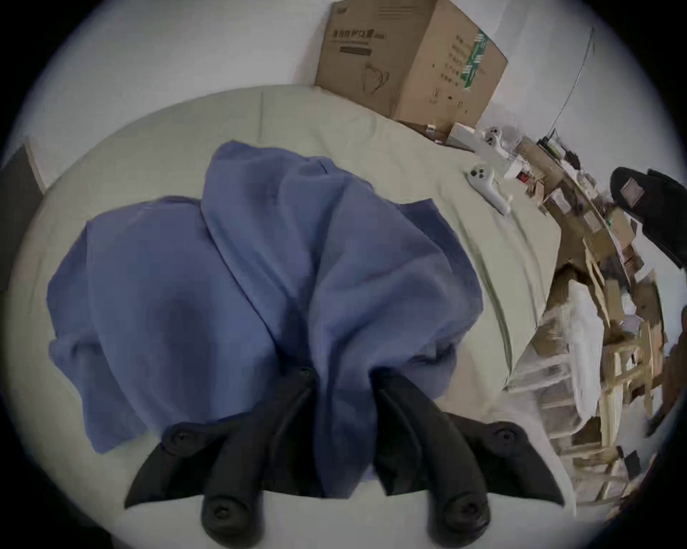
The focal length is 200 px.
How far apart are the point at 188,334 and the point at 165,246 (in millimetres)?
81

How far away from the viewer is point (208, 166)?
196 millimetres

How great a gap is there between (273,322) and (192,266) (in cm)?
8.1

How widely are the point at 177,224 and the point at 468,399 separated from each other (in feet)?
0.94

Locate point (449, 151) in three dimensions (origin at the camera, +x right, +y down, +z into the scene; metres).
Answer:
(0.283, -0.332, 0.432)

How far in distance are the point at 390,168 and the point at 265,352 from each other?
0.28 m

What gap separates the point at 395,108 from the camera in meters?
0.47

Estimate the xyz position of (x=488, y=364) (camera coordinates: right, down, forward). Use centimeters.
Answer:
(12.7, 7.8, 13.8)

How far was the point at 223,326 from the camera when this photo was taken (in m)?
0.12

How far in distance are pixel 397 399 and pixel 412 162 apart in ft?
1.15

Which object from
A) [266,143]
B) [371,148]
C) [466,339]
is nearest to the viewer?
[466,339]

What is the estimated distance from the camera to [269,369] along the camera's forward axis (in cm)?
11.5

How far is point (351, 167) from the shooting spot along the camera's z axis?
0.24 m

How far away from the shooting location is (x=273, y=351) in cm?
12.2

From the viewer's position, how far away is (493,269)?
0.20 metres

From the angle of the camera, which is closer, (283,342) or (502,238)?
(283,342)

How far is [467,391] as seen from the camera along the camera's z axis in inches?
4.87

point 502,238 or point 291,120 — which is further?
point 291,120

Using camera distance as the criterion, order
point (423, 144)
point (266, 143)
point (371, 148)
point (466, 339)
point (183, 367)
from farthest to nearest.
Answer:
point (423, 144)
point (371, 148)
point (266, 143)
point (466, 339)
point (183, 367)

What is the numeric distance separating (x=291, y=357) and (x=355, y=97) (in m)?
0.84

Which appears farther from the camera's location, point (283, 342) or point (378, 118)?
point (378, 118)

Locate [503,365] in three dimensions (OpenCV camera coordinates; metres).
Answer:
(0.150, 0.084, 0.140)

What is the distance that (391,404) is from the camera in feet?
0.22
